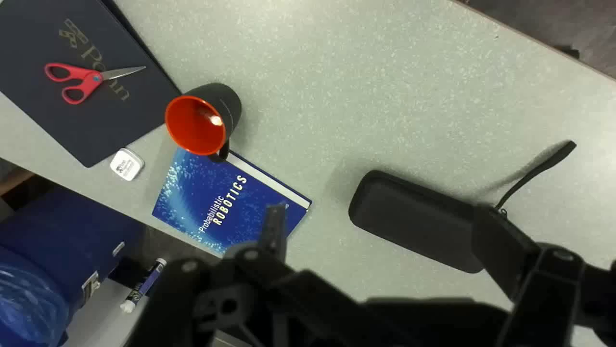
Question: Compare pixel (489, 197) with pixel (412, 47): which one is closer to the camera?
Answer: pixel (412, 47)

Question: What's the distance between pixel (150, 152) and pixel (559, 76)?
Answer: around 63.8cm

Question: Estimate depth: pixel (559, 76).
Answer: around 42.8cm

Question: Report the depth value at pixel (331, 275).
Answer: around 70.9cm

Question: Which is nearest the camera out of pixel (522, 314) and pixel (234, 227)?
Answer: pixel (522, 314)

